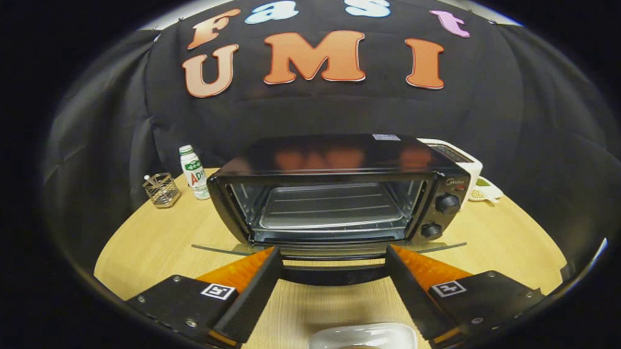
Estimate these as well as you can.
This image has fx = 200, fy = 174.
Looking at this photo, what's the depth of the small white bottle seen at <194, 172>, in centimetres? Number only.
50.4

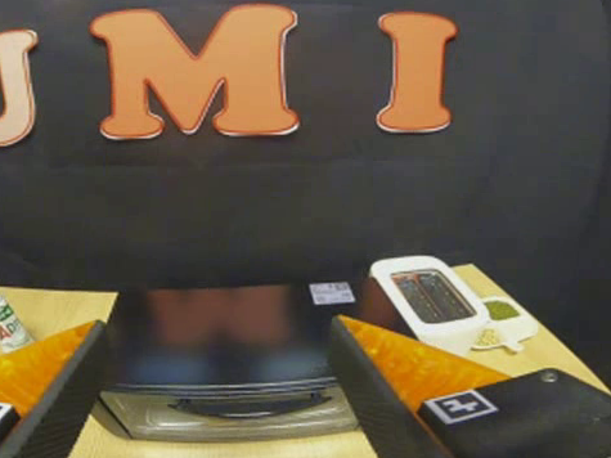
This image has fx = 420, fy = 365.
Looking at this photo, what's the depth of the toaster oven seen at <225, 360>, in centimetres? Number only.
43.9

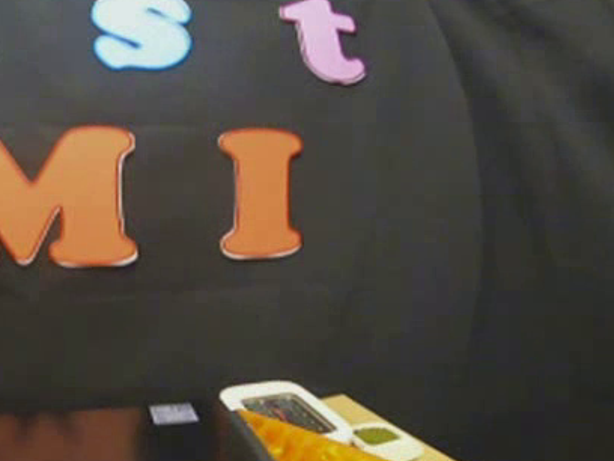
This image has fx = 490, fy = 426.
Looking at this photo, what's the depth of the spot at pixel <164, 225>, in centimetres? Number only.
91.7

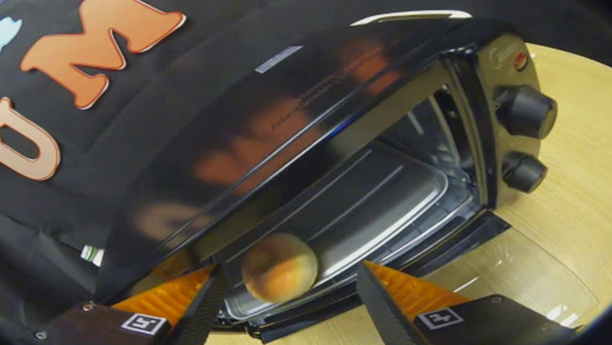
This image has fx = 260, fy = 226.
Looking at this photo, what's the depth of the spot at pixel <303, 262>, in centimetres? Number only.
17.8

